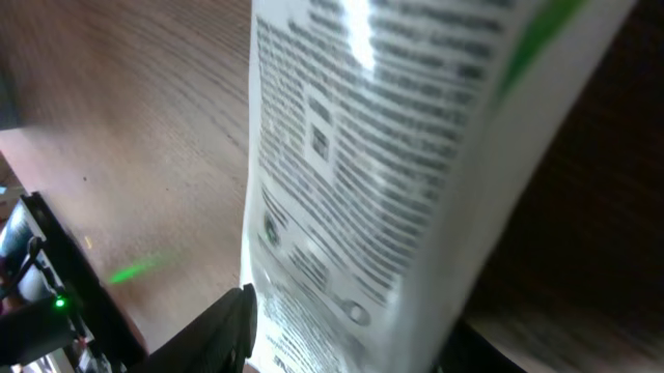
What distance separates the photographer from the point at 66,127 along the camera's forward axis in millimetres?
282

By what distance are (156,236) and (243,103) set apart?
0.144m

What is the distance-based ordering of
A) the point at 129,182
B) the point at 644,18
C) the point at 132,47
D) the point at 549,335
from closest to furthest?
1. the point at 644,18
2. the point at 549,335
3. the point at 132,47
4. the point at 129,182

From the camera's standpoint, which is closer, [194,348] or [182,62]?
[194,348]

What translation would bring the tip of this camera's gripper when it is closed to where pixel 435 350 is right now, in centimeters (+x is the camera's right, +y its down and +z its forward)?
(2.3, 0.1, -2.3)

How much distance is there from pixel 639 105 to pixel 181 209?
189 millimetres

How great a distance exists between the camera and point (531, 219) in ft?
0.238

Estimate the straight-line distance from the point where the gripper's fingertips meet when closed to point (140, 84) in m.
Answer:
0.153

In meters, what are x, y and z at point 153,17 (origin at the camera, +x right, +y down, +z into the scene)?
(-0.078, -0.075, 0.148)

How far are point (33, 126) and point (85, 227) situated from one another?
0.129m

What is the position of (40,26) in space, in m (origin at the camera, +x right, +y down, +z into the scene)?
(-0.214, -0.118, 0.248)

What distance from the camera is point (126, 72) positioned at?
18.0 cm

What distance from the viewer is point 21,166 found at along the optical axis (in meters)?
0.503

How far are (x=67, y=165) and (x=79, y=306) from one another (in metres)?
0.170

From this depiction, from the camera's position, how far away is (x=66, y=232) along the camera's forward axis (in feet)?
1.381

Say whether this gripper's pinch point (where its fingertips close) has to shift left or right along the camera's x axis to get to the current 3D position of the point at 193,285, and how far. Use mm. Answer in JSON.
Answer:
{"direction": "left", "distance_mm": 83}

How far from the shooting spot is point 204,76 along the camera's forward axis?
13.6 centimetres

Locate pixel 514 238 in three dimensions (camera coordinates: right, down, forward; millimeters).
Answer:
(42, 12, 76)

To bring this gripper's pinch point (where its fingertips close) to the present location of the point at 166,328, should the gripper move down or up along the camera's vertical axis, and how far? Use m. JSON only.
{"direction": "down", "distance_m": 0.081}

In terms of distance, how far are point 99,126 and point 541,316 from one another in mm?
269

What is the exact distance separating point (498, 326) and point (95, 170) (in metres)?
0.296

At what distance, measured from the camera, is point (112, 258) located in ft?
1.032

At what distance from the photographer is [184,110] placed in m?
0.153

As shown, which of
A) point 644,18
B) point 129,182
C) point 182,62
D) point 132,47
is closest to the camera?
point 644,18

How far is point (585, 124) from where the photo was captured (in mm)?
62

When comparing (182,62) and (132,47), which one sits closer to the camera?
(182,62)

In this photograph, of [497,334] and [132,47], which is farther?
[132,47]
